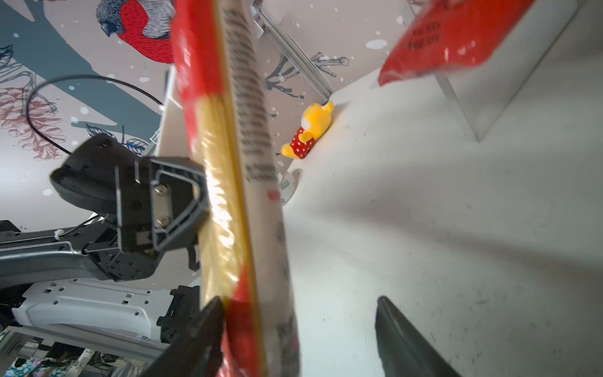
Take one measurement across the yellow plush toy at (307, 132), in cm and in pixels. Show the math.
Physical size: about 18.1 cm
Edges: (292, 158), (325, 104)
Size in the image = sqrt((325 - 292)^2 + (158 - 104)^2) = 63 px
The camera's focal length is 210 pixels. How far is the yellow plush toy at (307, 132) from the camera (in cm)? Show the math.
Depth = focal length * physical size / size in the image = 210 * 18.1 / 63 = 60.3 cm
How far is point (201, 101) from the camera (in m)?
0.10
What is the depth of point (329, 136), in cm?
63.6
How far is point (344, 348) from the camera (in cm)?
26.2
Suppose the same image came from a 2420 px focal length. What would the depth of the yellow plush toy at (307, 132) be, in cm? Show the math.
Depth = focal length * physical size / size in the image = 2420 * 18.1 / 63 = 695.3 cm
